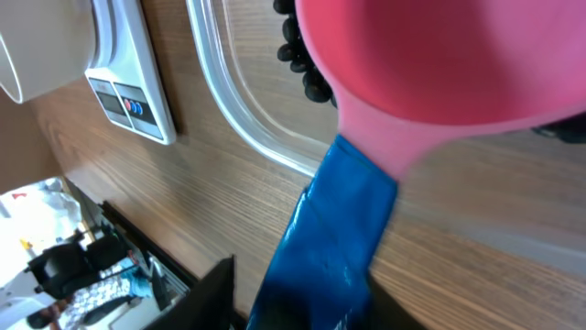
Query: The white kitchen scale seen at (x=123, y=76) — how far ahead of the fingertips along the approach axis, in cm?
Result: approx. 21.8cm
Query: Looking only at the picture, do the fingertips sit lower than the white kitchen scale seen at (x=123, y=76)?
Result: yes
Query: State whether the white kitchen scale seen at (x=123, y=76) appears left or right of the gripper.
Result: left
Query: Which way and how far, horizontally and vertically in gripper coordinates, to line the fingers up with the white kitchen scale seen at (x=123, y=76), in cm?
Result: left: 16.1cm, up: 3.1cm
